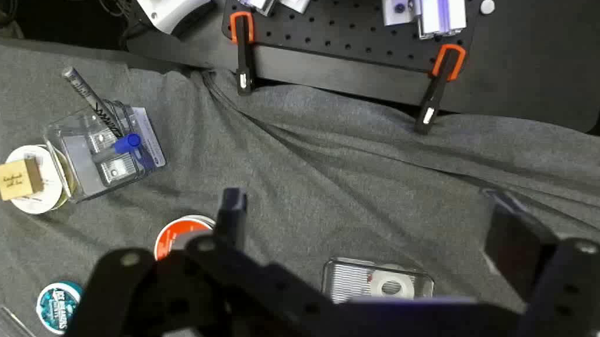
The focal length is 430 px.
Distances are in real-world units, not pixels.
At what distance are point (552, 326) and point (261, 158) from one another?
50.2 cm

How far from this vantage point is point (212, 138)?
1.895 ft

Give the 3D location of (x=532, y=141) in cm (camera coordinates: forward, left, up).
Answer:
(51.5, -27.3, 3.2)

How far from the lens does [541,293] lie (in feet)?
0.30

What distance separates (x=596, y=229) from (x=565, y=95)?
164mm

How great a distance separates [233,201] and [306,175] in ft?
1.40

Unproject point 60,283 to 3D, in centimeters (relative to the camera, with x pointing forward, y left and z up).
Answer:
(61.9, 35.2, -17.0)

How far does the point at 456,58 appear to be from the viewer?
0.50 m

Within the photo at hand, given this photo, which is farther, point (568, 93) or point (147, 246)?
point (147, 246)

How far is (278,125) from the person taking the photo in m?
0.56

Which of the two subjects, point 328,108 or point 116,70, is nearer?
point 328,108

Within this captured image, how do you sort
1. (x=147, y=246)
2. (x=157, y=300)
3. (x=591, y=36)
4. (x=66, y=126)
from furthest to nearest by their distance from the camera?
(x=147, y=246) → (x=66, y=126) → (x=591, y=36) → (x=157, y=300)

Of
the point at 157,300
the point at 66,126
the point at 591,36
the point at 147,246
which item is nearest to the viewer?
the point at 157,300

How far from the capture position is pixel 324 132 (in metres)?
0.55

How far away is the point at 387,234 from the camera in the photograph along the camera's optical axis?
562 millimetres

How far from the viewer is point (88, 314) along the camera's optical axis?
86mm

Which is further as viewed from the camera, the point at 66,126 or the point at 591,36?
the point at 66,126

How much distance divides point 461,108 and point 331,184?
0.19 meters

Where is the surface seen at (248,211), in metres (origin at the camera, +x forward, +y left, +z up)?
(0.584, 0.070, -0.059)

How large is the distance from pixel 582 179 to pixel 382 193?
0.23 metres

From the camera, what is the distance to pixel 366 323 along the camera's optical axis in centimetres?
8.1

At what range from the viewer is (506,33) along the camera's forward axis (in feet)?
1.70

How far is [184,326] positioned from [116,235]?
555mm
